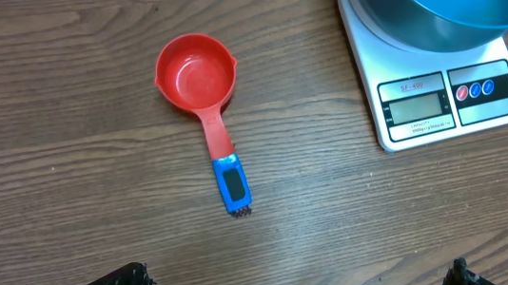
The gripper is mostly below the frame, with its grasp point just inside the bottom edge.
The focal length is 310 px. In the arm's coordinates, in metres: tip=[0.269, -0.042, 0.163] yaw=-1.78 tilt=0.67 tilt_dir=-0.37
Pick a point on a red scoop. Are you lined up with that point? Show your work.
Red scoop: at (195, 76)
Going straight down, the gripper lands at: (274, 252)
Offset right in the picture ≈ -0.074 m
Offset up in the picture ≈ 0.152 m
Picture right, in the arm's axes = (cos(yaw), sin(yaw)) = (cos(-1.78), sin(-1.78)) = (-0.208, -0.978)
Picture up, in the arm's axes = (-sin(yaw), cos(yaw)) = (0.978, -0.208)
Move = offset right × picture right + offset up × picture up = -0.074 × (-0.208, -0.978) + 0.152 × (0.978, -0.208) = (0.164, 0.041) m
Target = tip + move = (0.269, -0.042) + (0.164, 0.041) = (0.433, -0.001) m
Distance to move = √(0.164² + 0.041²) = 0.169 m
Lined up (within 0.02 m)? 0.169 ≥ 0.02, so no
